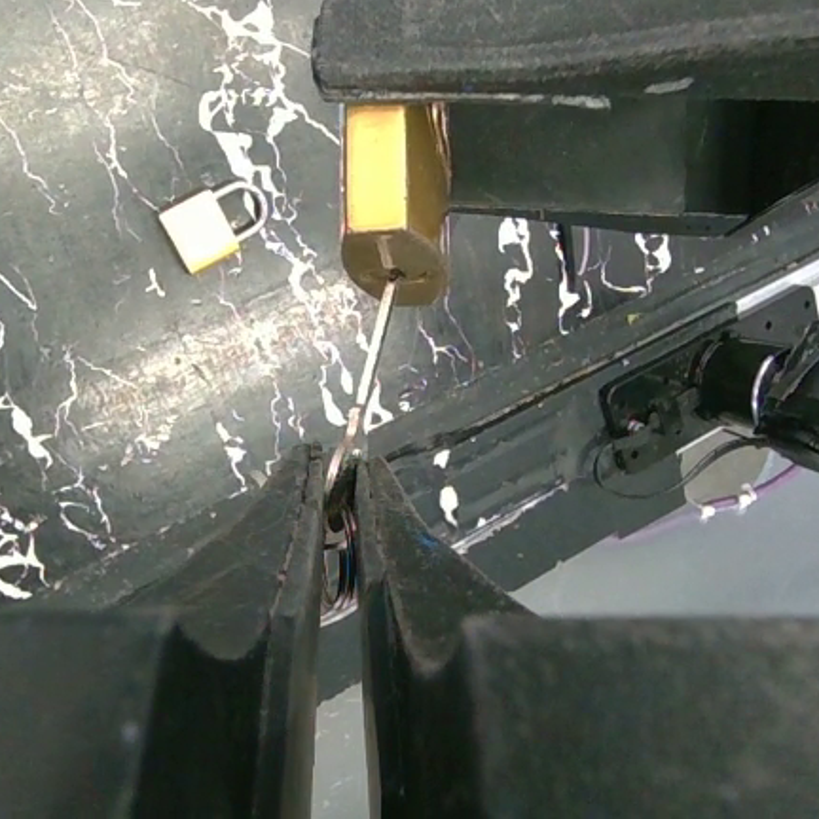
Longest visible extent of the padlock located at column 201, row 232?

6cm

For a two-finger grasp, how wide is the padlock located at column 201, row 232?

4cm

